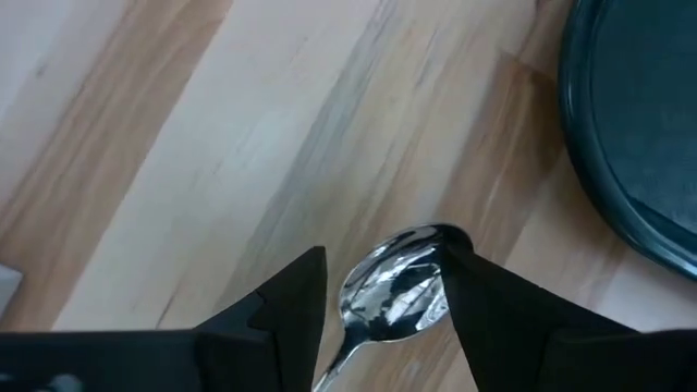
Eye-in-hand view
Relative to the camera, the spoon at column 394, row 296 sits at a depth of 4.8 in.
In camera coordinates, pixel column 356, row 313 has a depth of 4.8 in.
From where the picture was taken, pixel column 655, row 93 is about 5.3 in away.
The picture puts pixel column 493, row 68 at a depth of 5.3 in.
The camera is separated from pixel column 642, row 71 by 5.3 in.
